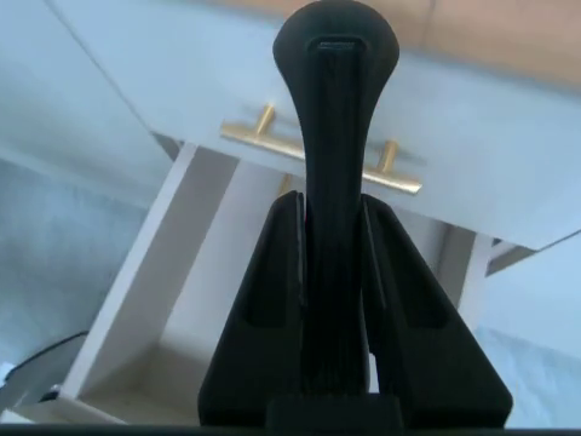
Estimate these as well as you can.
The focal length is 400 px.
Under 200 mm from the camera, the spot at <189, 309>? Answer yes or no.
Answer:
no
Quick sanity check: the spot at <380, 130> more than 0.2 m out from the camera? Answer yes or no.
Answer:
yes
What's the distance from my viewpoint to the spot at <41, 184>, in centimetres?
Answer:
104.4
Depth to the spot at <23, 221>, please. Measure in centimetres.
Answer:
102.4
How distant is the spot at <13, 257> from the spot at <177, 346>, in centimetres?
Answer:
72.3
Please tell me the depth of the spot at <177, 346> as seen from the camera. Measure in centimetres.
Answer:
52.7
